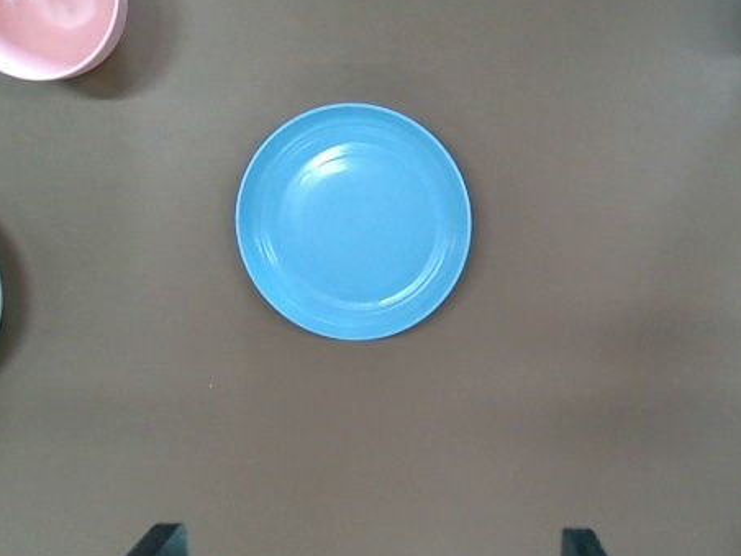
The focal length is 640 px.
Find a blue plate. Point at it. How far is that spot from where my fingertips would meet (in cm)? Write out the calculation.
Where the fingertips would meet: at (380, 543), depth ≈ 16.4 cm
Blue plate: at (353, 223), depth ≈ 55.5 cm
Forward = object depth - fingertip depth = 55.5 - 16.4 = 39.1 cm
Right of the fingertips ≈ -4.9 cm
Down from the fingertips ≈ -13.7 cm
Straight-line distance = √(forward² + right² + down²) = √(39.1² + (-4.9)² + (-13.7)²) = 41.7 cm
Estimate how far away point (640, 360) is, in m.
0.58
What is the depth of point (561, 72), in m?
0.53
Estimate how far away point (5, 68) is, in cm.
48.8
